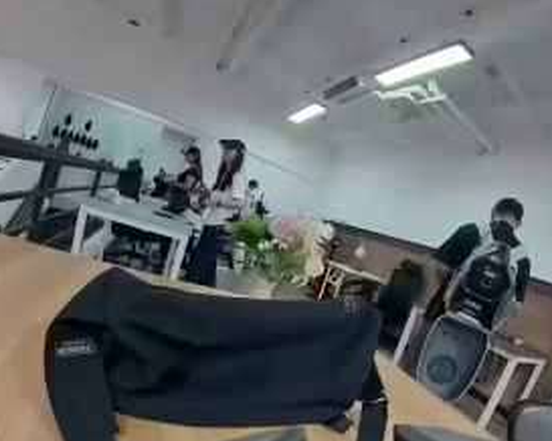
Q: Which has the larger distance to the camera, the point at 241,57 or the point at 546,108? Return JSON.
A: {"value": "point at 241,57"}
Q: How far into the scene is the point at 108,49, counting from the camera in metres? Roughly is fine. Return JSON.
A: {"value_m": 5.1}
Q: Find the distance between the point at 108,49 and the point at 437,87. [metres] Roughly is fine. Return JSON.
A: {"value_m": 5.4}
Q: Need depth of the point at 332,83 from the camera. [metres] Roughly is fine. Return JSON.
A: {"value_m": 4.7}
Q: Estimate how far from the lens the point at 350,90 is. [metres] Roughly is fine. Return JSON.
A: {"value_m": 3.5}
